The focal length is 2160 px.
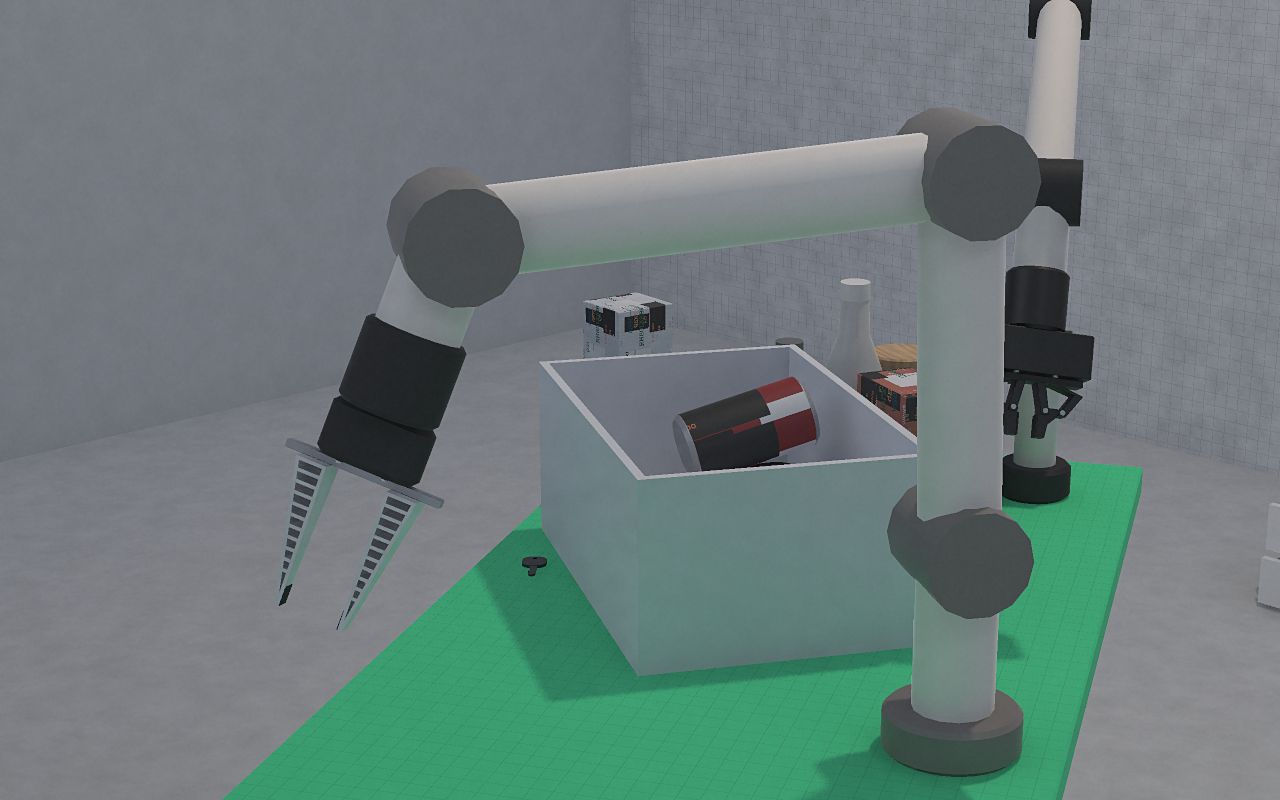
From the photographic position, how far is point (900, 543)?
1.609 m

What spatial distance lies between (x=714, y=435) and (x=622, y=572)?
0.192 metres

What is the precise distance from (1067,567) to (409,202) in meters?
0.848

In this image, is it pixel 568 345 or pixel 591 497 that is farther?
pixel 568 345

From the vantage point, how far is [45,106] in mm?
4416

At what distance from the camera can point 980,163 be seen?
1.480 meters

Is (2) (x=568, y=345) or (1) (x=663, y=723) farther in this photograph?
(2) (x=568, y=345)

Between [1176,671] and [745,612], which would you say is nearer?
[745,612]

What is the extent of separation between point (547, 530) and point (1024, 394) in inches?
19.88

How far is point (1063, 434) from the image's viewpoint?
184.34 inches

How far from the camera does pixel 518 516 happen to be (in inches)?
164.02

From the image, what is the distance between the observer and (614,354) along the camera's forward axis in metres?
2.180

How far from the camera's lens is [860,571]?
1.810m

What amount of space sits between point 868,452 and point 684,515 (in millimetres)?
258

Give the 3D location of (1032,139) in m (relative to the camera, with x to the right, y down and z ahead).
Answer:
(0.345, -0.229, 1.905)

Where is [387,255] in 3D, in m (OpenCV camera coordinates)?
(-0.596, -0.341, 5.108)

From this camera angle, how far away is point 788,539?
5.855 feet
